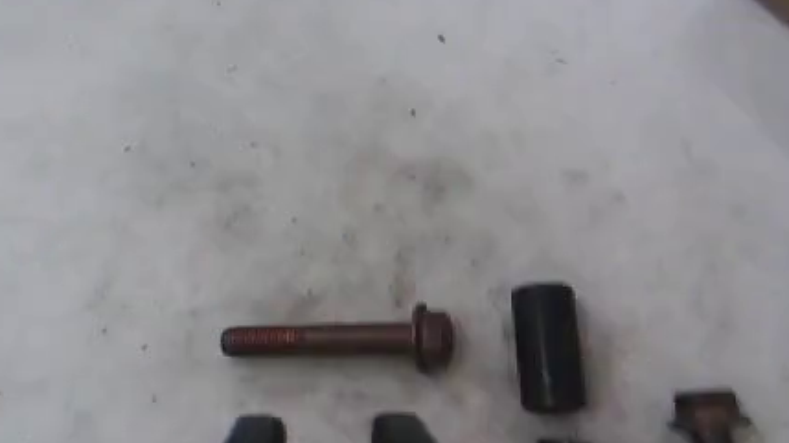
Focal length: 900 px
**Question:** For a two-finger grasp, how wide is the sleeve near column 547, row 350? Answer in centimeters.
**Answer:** about 1.8 cm

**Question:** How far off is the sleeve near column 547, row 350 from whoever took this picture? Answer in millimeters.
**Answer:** about 270 mm

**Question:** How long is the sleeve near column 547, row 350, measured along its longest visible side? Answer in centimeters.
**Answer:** about 3.9 cm

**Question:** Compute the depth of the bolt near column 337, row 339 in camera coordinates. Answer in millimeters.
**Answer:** about 297 mm

